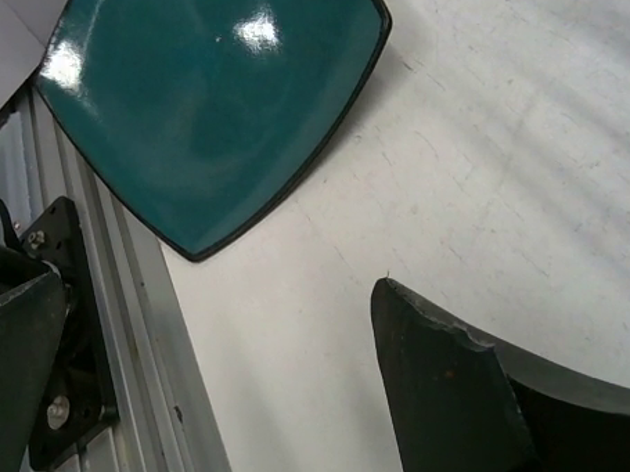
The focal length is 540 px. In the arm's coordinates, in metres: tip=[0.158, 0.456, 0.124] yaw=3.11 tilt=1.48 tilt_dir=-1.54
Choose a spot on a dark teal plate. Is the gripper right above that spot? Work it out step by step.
Dark teal plate: pixel (220, 35)
Spot straight below the gripper: (379, 384)
Error right in the image: about -0.035 m
Error up in the image: about 0.178 m
Image right, in the arm's axes = (cos(yaw), sin(yaw)) = (cos(3.11), sin(3.11)) = (-1.000, 0.032)
Image up, in the arm's axes = (-sin(yaw), cos(yaw)) = (-0.032, -1.000)
Move = error right * image right + error up * image up = -0.035 * (-1.000, 0.032) + 0.178 * (-0.032, -1.000) = (0.029, -0.179) m
Goal = tip + move = (0.158, 0.456) + (0.029, -0.179) = (0.187, 0.277) m
Length of the move = sqrt(0.029^2 + (-0.179)^2) = 0.181 m
Lined up (within 0.02 m)? 0.181 >= 0.02, so no
